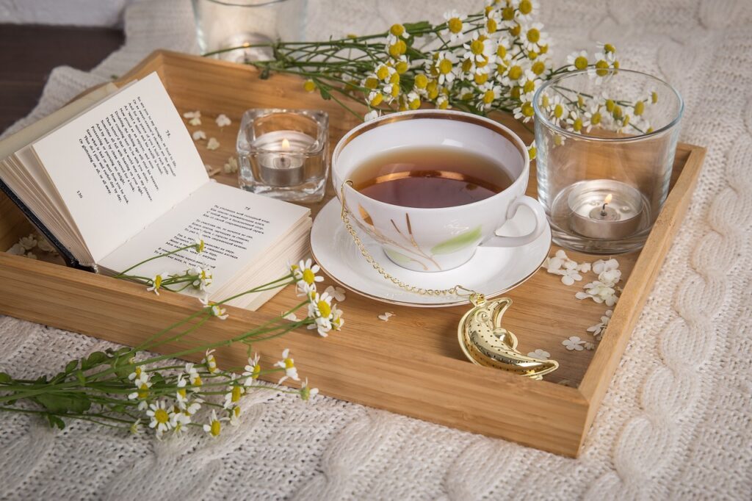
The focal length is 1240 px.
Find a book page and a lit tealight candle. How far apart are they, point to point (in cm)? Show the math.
Book page: at (219, 230), depth ≈ 65.3 cm
Lit tealight candle: at (604, 209), depth ≈ 66.8 cm
Difference in the image plane ≈ 20.7 cm
Depth difference = 66.8 - 65.3 = 1.5 cm
Total distance = √(difference in the image plane² + depth difference²) = √(20.7² + 1.5²) = 20.8 cm
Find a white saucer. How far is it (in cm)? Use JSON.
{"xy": [468, 275], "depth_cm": 62.2}
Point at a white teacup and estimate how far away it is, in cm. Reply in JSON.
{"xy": [444, 222], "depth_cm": 59.1}
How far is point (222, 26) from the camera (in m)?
0.852
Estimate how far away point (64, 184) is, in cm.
62.5
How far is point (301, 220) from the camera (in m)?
0.658
